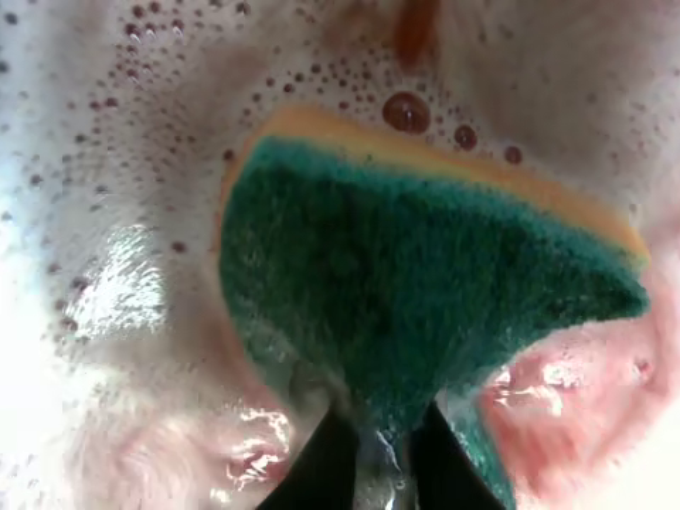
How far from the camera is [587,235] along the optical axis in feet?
0.289

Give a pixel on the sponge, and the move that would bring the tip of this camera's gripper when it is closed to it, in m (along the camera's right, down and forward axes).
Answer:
(421, 269), offset (0.007, -0.031, -0.011)

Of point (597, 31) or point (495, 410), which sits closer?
point (597, 31)

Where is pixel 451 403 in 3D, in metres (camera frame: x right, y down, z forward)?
(0.022, 0.030, 0.091)

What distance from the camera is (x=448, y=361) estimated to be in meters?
0.087

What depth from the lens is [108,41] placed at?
0.255 feet

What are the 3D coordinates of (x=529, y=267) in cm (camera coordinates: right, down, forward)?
(3.8, 0.2, 8.8)

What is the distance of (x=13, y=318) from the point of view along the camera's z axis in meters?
0.093

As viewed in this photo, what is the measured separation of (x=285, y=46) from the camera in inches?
3.08

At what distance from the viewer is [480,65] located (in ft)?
0.256

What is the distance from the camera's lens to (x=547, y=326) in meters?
0.093

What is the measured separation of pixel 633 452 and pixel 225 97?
121 mm

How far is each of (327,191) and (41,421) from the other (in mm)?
77

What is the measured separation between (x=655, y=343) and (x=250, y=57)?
10.3 centimetres

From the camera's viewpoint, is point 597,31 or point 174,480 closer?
point 597,31

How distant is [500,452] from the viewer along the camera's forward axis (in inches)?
3.98

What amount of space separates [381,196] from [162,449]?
0.070 meters
